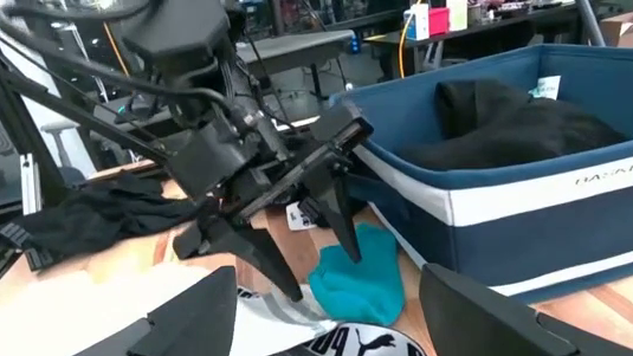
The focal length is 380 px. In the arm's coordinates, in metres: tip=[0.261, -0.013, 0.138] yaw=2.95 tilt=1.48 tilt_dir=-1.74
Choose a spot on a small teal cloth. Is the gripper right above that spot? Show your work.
Small teal cloth: at (362, 278)
Where the gripper would land: below the image
Gap right in the image ~ 0.014 m
Gap up in the image ~ 0.187 m
Image right, in the arm's axes = (cos(yaw), sin(yaw)) = (cos(2.95), sin(2.95)) = (-0.982, 0.190)
Image up, in the arm's axes = (-sin(yaw), cos(yaw)) = (-0.190, -0.982)
Move = gap right * image right + gap up * image up = 0.014 * (-0.982, 0.190) + 0.187 * (-0.190, -0.982) = (-0.049, -0.181) m
New position = tip + move = (0.261, -0.013) + (-0.049, -0.181) = (0.212, -0.194) m
Length of the move = sqrt((-0.049)**2 + (-0.181)**2) = 0.188 m
Lined up (within 0.02 m)? 0.188 >= 0.02, so no
